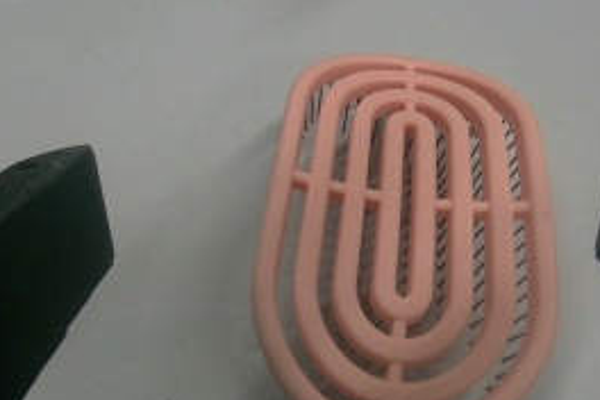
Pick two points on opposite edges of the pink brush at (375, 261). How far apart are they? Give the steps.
Actual size ≈ 7.4 cm
Edges: (257, 261), (553, 261)
Apparent size = 553 − 257 = 296 px
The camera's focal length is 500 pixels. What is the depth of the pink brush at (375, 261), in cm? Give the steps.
Depth = focal length × actual size ÷ apparent size = 500 × 7.4 ÷ 296 = 12.5 cm
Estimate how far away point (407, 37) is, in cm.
21.1
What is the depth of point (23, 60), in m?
0.194
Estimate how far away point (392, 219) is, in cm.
12.8
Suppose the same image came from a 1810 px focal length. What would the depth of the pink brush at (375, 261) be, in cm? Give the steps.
Depth = focal length × actual size ÷ apparent size = 1810 × 7.4 ÷ 296 = 45.2 cm
